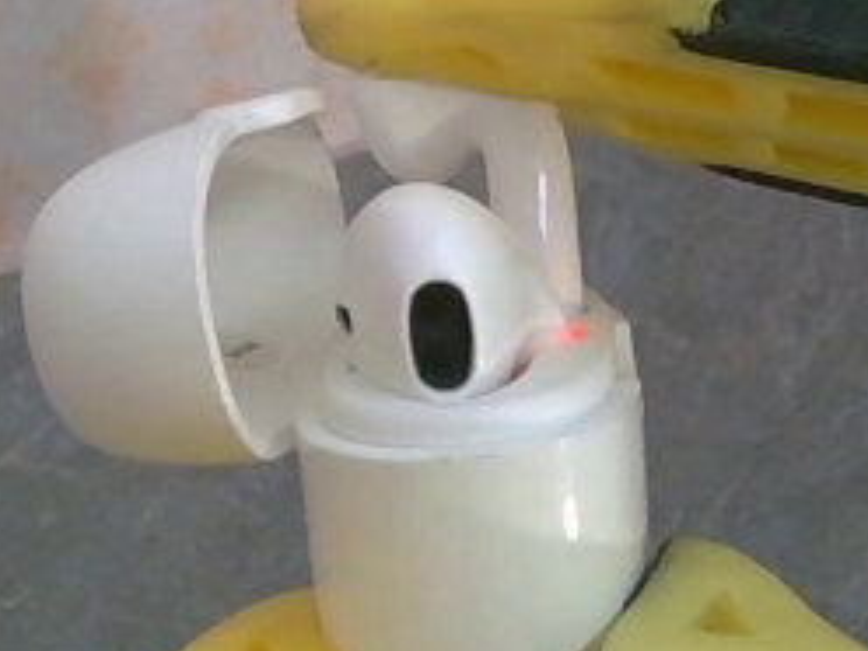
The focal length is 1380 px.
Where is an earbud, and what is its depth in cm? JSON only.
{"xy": [442, 292], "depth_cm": 7.7}
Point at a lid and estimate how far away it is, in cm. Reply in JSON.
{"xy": [183, 257], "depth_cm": 7.5}
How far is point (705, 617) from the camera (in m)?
0.080
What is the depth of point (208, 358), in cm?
7.5
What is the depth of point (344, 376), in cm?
8.0
